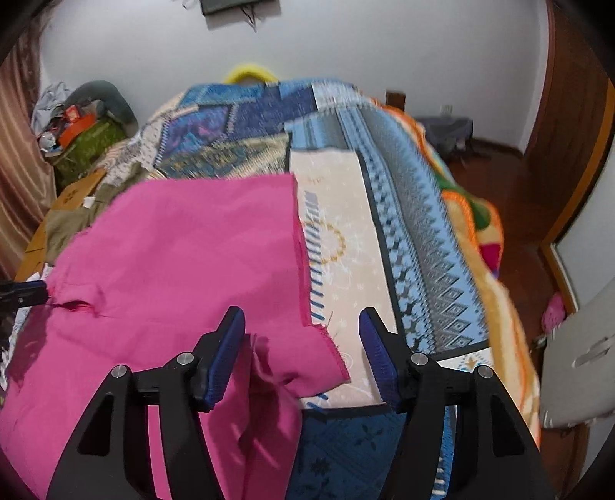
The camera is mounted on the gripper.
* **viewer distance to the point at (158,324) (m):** 0.137
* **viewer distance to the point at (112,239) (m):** 0.194
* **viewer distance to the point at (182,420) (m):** 0.046
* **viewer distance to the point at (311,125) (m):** 0.367
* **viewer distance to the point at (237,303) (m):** 0.166
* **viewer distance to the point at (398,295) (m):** 0.187
